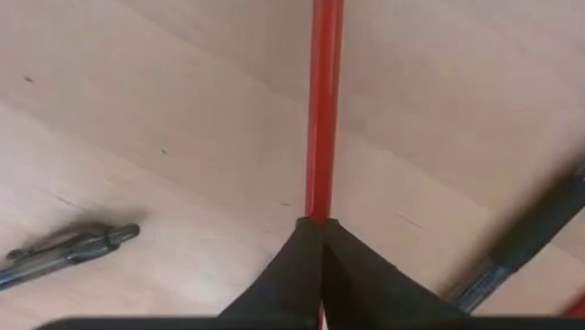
From the viewpoint of this photo, the red pencil at (323,93) is 11.7 centimetres away.
The surface at (135,78) is at a depth of 12.2 centimetres.
The scene depth at the surface at (327,160) is 12.3 centimetres.
The distance between the lens and the surface at (478,37) is 11.3 centimetres.
